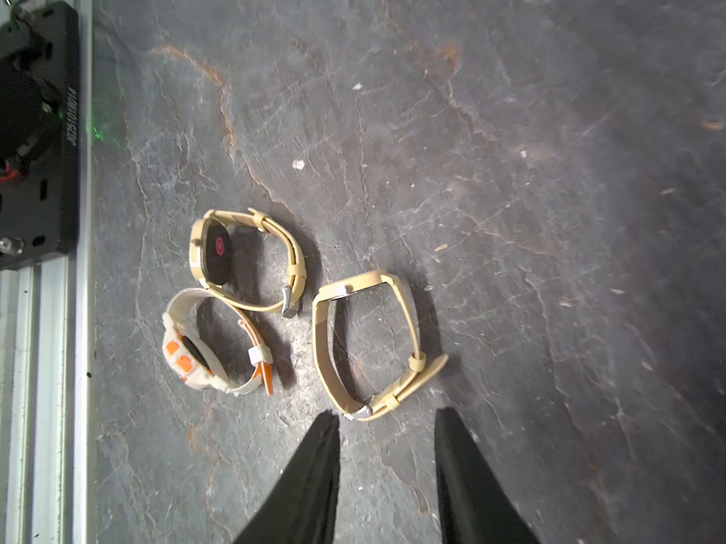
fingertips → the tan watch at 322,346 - 2.9 inches
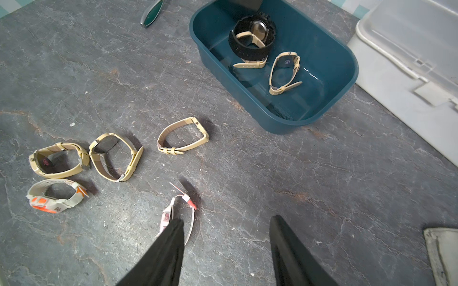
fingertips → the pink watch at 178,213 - 6.0 inches
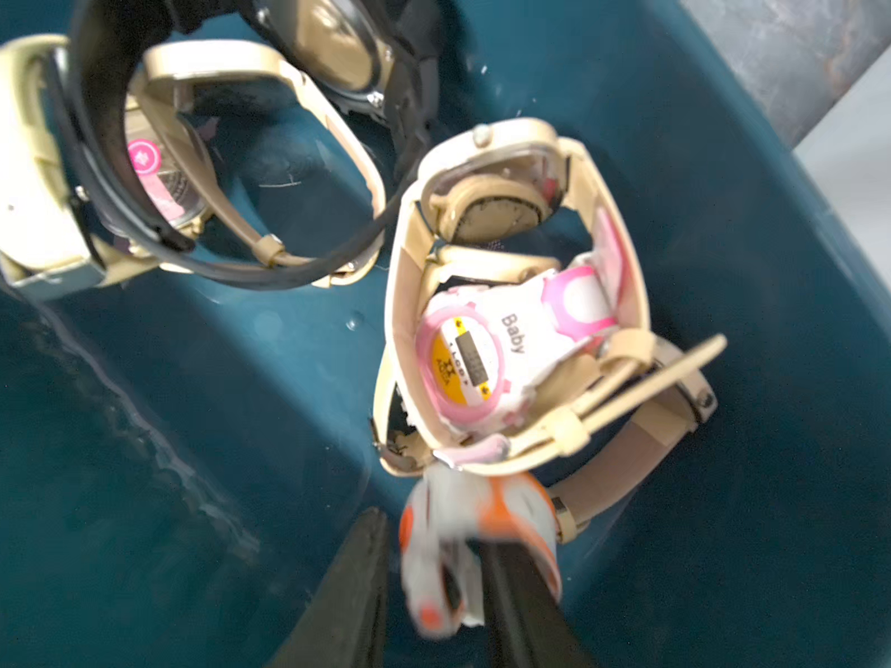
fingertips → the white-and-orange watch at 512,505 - 1.2 inches
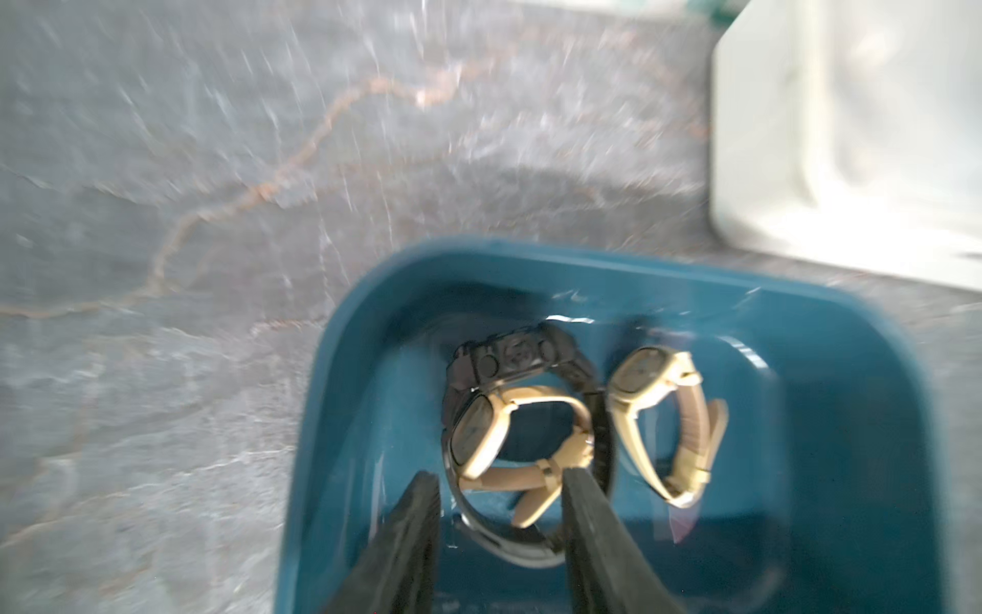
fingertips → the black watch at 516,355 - 1.9 inches
